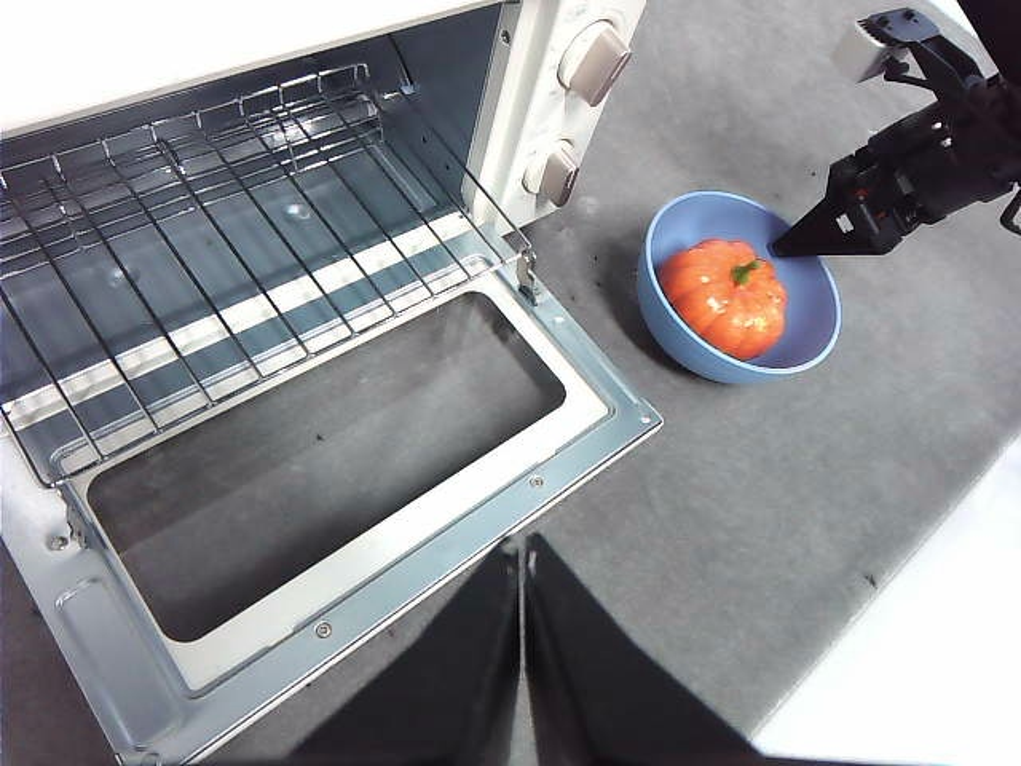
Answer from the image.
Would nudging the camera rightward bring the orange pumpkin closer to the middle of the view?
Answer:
yes
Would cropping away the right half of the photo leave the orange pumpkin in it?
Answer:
no
